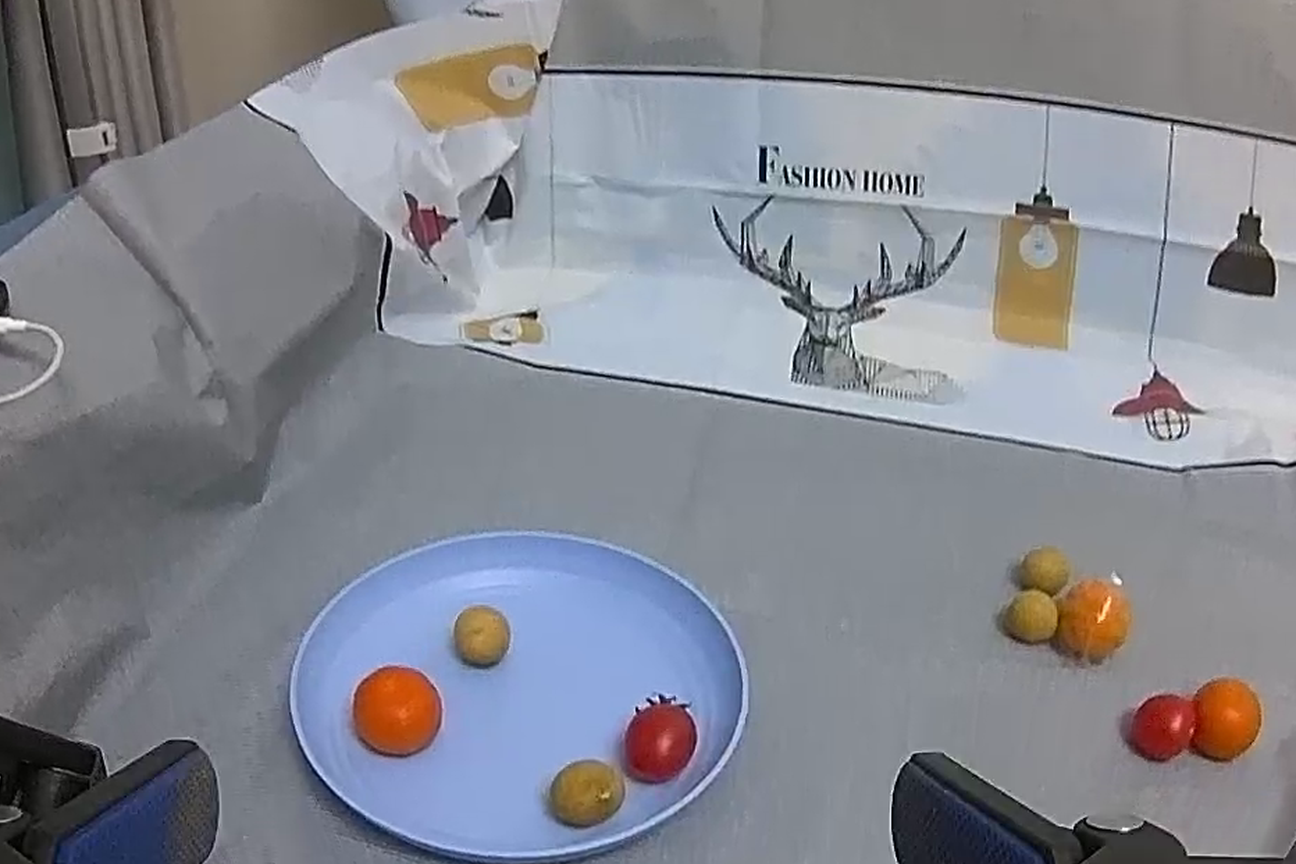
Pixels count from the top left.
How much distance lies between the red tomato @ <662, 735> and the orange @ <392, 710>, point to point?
0.111 m
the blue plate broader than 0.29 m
Nope
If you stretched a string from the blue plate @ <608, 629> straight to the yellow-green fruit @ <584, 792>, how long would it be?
0.109 m
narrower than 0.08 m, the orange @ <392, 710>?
Yep
